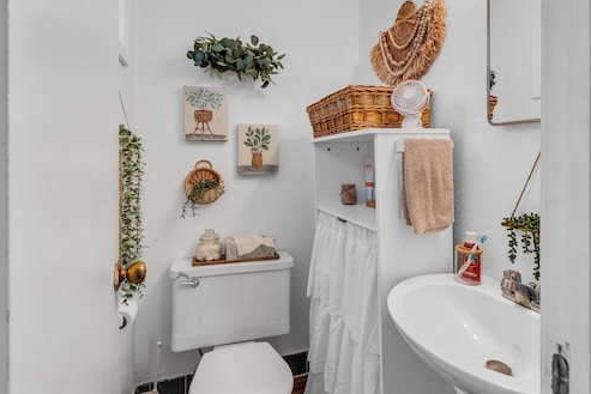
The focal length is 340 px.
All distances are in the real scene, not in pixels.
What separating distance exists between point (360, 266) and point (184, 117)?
114 cm

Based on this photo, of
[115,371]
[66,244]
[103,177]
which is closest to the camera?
[66,244]

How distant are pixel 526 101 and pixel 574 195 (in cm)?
79

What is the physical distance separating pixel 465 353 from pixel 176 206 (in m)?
1.41

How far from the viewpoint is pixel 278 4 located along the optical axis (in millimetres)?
1860

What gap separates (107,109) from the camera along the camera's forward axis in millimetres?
646

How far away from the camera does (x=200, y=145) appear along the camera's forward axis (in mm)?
1802

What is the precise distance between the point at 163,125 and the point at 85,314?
1.39 meters

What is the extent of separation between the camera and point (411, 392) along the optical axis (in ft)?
3.93

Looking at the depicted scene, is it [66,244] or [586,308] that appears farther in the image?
[66,244]

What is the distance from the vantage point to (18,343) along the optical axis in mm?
296

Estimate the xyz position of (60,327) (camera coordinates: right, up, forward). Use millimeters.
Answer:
(-255, -142, 406)

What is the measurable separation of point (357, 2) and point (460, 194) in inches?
54.6

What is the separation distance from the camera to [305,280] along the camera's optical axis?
1992 mm

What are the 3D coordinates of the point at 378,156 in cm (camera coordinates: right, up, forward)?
(28, 14, 112)

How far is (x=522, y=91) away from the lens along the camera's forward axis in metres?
0.97

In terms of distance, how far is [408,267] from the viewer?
1181 mm

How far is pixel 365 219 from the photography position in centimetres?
135

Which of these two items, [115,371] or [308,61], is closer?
[115,371]

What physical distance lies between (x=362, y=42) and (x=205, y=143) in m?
1.07

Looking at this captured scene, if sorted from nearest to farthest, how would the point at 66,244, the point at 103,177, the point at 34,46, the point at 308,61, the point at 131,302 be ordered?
1. the point at 34,46
2. the point at 66,244
3. the point at 103,177
4. the point at 131,302
5. the point at 308,61

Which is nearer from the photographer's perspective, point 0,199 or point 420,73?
point 0,199

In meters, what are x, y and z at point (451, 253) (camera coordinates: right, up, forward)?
(0.58, -0.21, 1.24)
